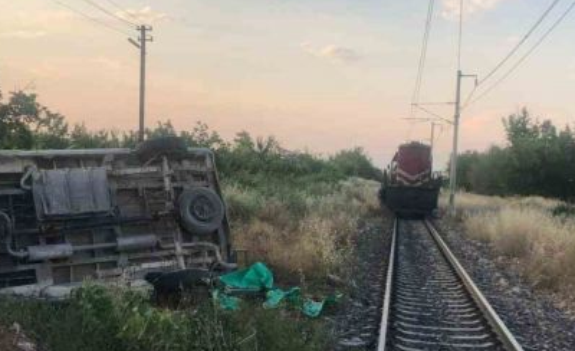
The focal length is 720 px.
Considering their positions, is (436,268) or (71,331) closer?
(71,331)

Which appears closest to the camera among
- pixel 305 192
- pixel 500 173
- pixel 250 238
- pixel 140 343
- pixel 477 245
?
pixel 140 343

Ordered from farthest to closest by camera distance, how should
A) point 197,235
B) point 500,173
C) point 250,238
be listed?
point 500,173, point 250,238, point 197,235

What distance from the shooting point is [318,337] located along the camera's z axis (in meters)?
7.72

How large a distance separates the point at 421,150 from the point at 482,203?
11.3m

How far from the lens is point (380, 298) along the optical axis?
38.1 feet

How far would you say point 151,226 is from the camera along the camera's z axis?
33.0ft

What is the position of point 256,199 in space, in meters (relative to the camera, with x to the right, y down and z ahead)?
(-0.94, 0.71, 21.78)

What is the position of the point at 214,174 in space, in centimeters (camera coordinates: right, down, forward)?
(-111, -1, 1096)

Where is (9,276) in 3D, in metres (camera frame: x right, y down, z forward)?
(-3.25, 1.18, 8.46)

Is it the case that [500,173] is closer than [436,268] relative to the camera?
No

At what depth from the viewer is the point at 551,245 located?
1640cm

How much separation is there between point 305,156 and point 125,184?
46529mm

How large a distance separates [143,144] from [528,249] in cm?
1134

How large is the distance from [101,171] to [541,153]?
70725mm

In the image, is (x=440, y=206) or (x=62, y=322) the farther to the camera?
(x=440, y=206)

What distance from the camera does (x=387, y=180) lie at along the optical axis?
3768 cm

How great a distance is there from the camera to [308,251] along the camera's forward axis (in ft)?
42.7

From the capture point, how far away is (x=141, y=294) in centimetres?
757

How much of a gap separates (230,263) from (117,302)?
3.73 meters

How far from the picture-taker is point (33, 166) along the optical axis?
9161 millimetres

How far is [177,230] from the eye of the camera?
10245 mm

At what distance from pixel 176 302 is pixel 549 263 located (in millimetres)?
8608
